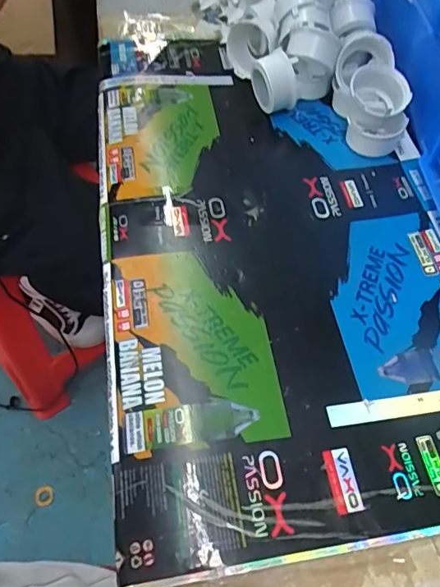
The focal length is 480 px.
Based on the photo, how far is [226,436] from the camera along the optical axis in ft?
0.967

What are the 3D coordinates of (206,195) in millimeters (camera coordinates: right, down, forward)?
(-11, -83, 412)

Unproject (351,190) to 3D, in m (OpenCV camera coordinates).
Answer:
(0.118, -0.092, 0.427)

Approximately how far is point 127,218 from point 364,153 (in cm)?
22.9

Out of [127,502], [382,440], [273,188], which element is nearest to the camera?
[127,502]

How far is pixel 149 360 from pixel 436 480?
7.82 inches

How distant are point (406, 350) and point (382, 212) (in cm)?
13.5

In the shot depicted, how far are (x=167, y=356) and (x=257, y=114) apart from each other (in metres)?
0.287

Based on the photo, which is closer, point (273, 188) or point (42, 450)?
point (273, 188)

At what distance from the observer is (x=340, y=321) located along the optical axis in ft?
1.157

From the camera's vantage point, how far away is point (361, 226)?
0.403 m

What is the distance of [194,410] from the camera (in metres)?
0.304

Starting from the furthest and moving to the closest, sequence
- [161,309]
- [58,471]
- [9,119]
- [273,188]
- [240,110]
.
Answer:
[58,471] → [9,119] → [240,110] → [273,188] → [161,309]

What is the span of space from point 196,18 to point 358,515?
0.579m

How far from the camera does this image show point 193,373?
0.317 metres

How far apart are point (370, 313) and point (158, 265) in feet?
0.545

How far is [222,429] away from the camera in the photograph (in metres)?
0.296

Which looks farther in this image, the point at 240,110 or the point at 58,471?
the point at 58,471

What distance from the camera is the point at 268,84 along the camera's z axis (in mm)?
464

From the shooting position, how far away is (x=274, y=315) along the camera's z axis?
1.151 feet

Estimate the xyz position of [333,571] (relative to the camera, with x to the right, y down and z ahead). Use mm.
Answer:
(64, 156, 257)

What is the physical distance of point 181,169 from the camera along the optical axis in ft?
1.417

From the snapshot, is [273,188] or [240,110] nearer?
[273,188]
